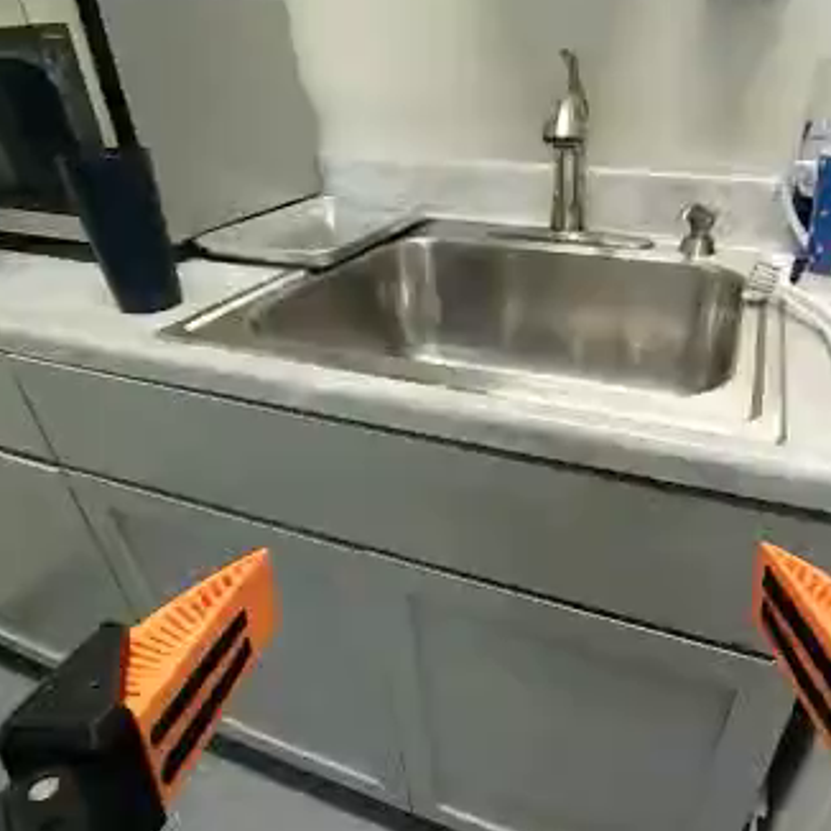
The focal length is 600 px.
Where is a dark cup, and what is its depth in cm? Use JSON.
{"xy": [110, 187], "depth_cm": 59.8}
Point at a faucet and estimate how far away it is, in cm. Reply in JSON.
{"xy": [569, 121], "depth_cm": 81.6}
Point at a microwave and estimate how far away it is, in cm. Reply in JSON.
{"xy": [70, 77], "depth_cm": 70.1}
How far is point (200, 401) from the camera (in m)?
0.601
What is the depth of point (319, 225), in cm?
100.1
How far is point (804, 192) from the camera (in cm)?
79.3
